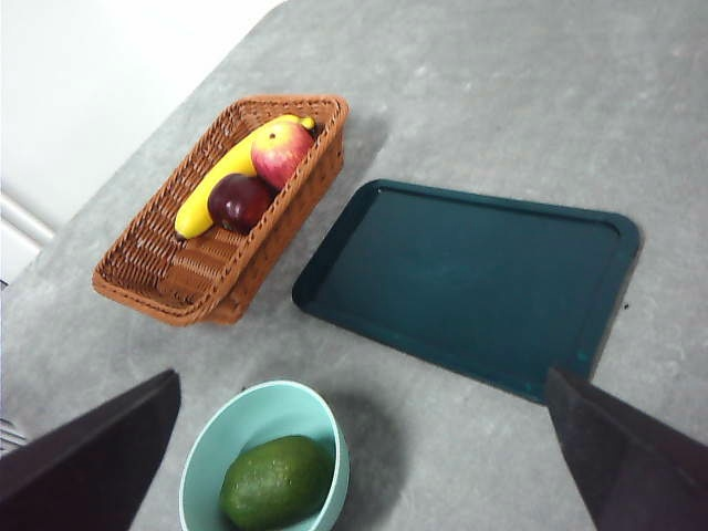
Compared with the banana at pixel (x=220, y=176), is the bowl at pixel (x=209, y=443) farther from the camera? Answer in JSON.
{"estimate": false}
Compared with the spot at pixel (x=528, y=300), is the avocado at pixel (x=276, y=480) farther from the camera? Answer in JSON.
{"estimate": false}
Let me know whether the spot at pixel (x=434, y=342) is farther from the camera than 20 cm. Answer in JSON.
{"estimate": true}
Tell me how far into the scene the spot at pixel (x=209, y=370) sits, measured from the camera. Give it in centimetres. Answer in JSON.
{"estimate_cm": 47.2}
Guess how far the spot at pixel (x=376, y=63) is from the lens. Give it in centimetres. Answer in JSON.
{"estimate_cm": 67.9}
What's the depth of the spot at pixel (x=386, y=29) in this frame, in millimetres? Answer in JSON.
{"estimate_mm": 725}
